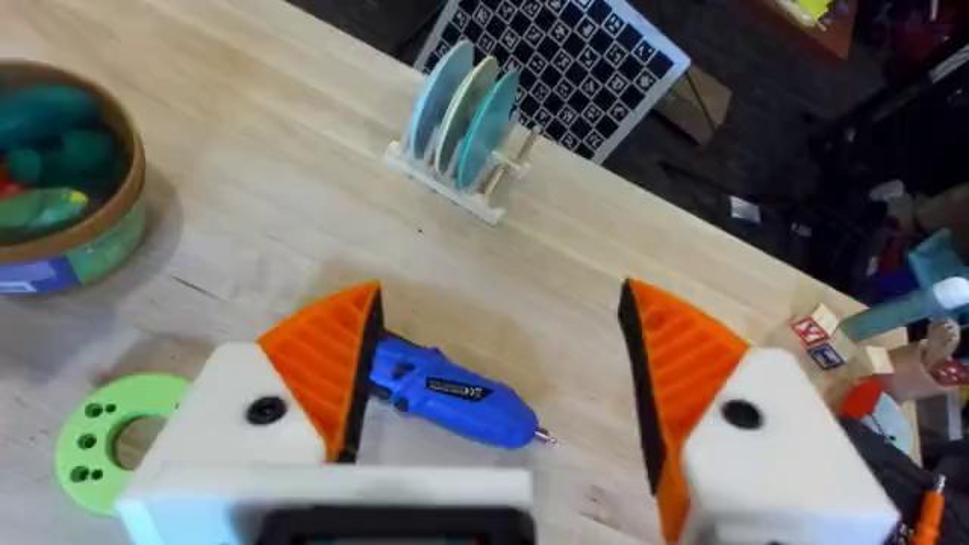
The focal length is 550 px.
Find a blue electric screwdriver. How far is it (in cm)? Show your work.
Location: (435, 391)
Edge pixels: (452, 431), (474, 374)
Size in pixels = √((474 − 452)² + (431 − 374)²) = 61 px
True size ≈ 4.5 cm
Distance from the camera = focal length × true size ÷ size in pixels = 550 × 4.5 ÷ 61 = 40.6 cm
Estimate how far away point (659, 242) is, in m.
0.626
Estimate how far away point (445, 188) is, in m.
0.544
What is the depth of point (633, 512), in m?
0.476
